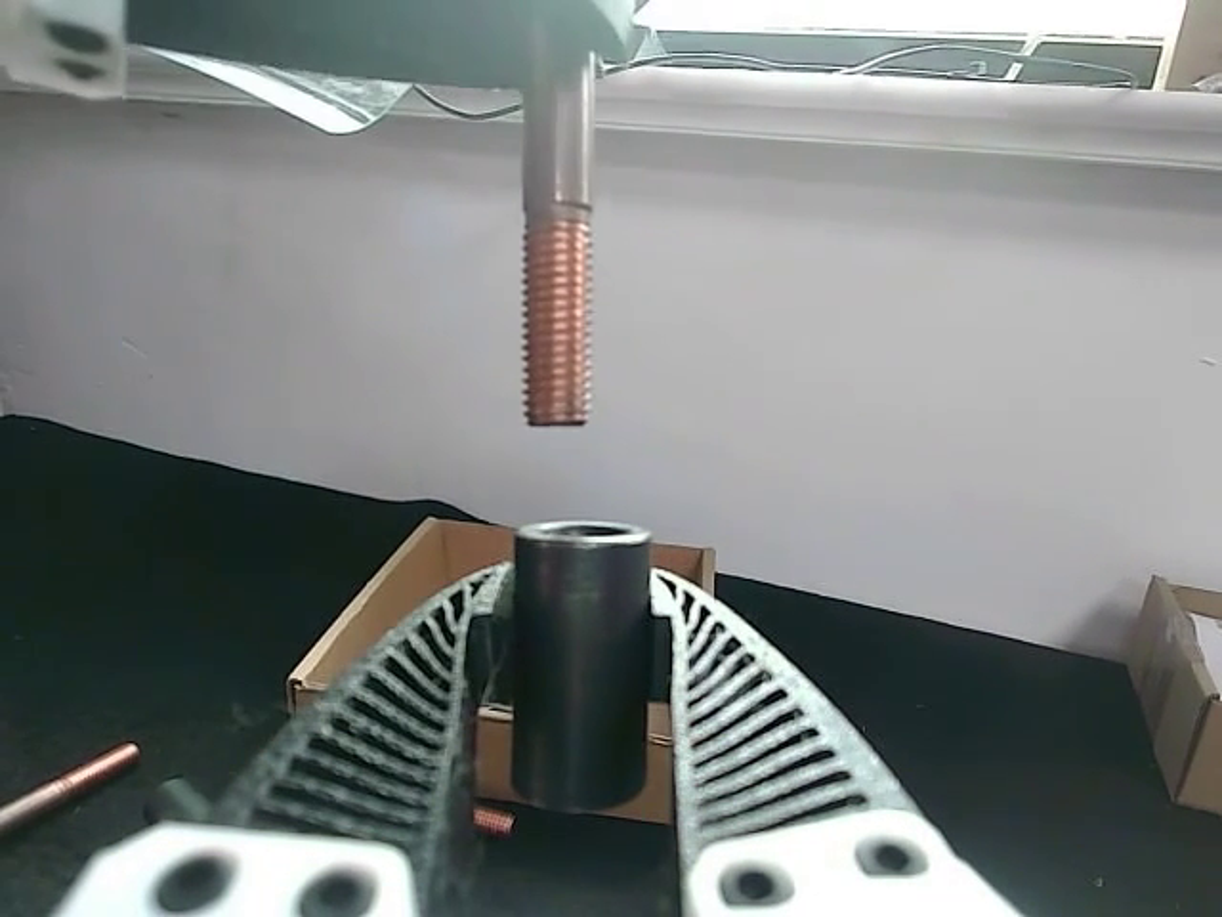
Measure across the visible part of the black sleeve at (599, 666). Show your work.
Real span ≈ 2.1 cm
Edge pixels: (508, 666), (652, 666)
Apparent span = 652 − 508 = 144 px
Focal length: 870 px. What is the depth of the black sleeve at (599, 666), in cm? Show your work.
Distance from the camera = focal length × real span / apparent span = 870 × 2.1 / 144 = 12.7 cm
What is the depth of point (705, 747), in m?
0.097
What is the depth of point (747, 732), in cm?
9.8
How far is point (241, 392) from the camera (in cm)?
62.9
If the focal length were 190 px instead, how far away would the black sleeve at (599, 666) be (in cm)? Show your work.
Distance from the camera = focal length × real span / apparent span = 190 × 2.1 / 144 = 2.8 cm
